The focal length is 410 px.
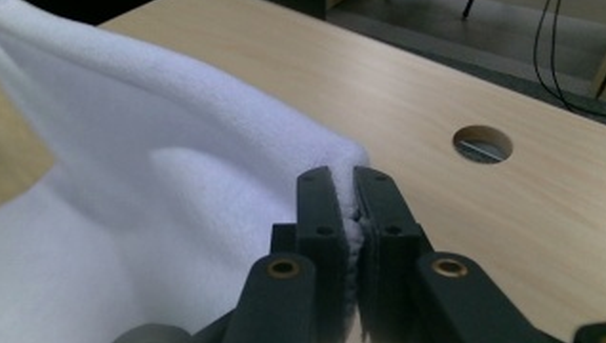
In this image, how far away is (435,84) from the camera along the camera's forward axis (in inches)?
16.44

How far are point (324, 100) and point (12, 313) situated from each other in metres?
0.312

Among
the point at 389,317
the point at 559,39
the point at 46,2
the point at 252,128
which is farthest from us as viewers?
the point at 559,39

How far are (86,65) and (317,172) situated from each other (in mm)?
159

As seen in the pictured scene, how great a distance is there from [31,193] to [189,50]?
0.839 feet

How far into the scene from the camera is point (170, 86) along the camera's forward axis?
17.9 cm

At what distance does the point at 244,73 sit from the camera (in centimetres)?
47.3

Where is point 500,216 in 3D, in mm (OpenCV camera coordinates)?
(145, 33, 303)

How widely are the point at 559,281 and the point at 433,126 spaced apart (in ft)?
0.541

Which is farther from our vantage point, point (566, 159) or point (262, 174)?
point (566, 159)

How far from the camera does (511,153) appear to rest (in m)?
0.344

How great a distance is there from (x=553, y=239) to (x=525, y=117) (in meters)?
0.131

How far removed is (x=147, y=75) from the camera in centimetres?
18.7

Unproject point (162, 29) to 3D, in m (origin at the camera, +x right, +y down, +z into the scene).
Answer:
(-0.192, -0.194, 0.568)

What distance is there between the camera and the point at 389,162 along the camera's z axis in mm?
352

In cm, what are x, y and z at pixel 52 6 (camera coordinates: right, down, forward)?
(-53.3, -35.1, 87.9)

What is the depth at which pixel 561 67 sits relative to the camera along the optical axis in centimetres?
147.7

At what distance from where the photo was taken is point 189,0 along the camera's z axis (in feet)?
2.038

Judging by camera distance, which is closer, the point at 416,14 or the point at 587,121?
the point at 587,121

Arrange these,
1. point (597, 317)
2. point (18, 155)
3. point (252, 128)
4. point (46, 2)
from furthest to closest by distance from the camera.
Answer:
point (46, 2)
point (18, 155)
point (597, 317)
point (252, 128)

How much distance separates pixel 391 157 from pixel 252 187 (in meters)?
0.213

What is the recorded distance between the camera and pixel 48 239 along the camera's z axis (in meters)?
0.319

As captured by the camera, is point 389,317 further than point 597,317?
No
